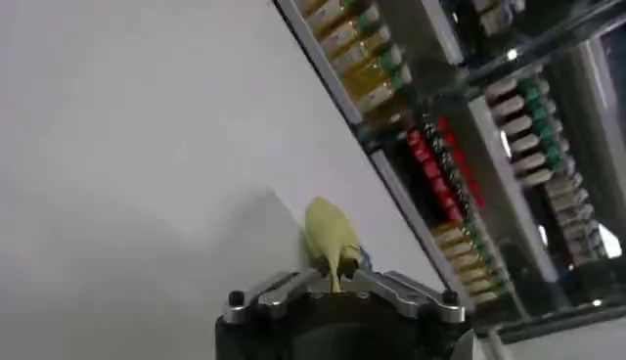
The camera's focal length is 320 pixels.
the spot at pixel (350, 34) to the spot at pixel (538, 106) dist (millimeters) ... 669
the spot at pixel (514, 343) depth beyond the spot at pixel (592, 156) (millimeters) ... 1270
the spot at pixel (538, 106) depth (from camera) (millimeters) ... 1066
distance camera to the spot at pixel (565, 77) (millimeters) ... 1145
